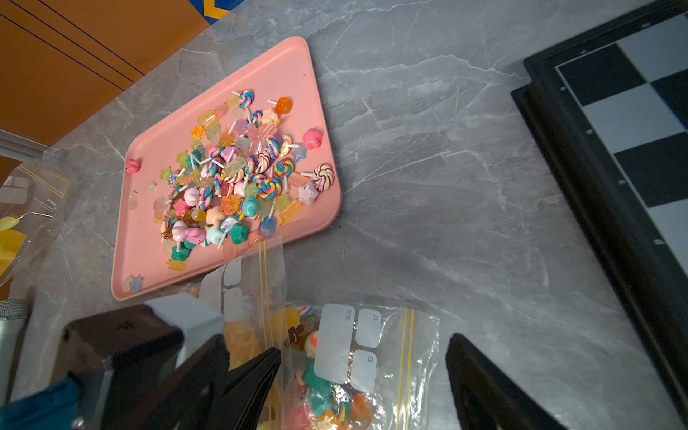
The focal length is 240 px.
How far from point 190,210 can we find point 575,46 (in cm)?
42.3

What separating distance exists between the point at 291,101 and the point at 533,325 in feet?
1.093

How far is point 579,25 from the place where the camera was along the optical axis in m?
0.215

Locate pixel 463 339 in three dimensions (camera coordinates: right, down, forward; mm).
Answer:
(46, 44, 87)

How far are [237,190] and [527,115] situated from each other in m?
0.311

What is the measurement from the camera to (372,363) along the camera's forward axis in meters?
0.198

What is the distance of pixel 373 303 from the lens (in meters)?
0.227

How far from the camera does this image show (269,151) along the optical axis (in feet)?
0.988

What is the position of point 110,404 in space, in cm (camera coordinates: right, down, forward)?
(-9.6, 7.7, 10.2)

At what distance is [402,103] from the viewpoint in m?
0.264

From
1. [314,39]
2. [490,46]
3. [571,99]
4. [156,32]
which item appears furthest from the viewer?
[156,32]

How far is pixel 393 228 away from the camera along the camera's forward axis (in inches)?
9.23

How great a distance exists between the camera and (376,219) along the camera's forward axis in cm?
24.4

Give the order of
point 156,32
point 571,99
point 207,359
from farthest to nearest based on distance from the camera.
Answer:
point 156,32 > point 571,99 > point 207,359

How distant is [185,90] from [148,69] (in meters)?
0.205

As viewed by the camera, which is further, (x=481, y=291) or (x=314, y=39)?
(x=314, y=39)

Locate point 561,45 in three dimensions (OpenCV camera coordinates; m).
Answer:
(0.170, -0.115, 0.181)

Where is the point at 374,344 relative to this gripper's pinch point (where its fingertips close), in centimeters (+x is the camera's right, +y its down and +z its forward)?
(3.2, 5.4, 10.6)

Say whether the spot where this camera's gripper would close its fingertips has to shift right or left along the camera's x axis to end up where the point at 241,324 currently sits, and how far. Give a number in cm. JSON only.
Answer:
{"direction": "left", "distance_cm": 9.0}

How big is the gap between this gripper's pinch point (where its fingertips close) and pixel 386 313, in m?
0.127

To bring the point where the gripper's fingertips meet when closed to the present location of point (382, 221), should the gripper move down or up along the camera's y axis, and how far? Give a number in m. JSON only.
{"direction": "up", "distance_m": 0.039}

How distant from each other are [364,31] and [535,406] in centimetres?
36.0

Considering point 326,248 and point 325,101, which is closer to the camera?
point 326,248

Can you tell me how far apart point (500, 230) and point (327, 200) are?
162mm

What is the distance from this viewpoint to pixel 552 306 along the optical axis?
176 millimetres

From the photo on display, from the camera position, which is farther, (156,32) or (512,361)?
(156,32)

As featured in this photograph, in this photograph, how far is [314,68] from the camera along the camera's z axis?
329mm
